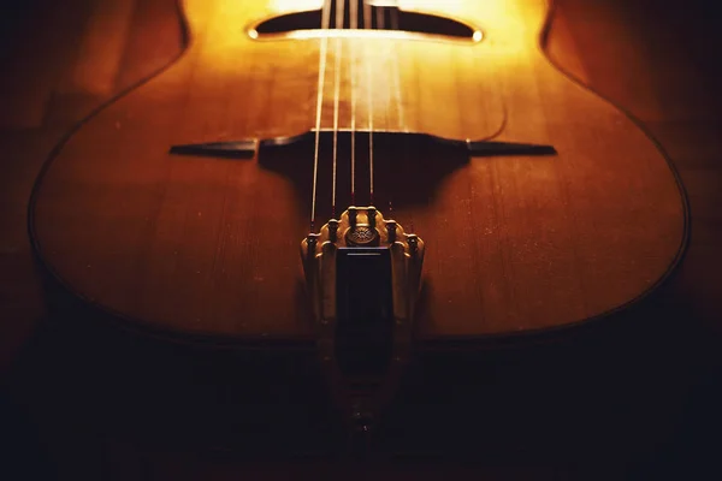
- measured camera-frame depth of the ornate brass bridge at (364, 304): 0.60 meters
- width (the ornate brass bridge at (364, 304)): 0.05 meters
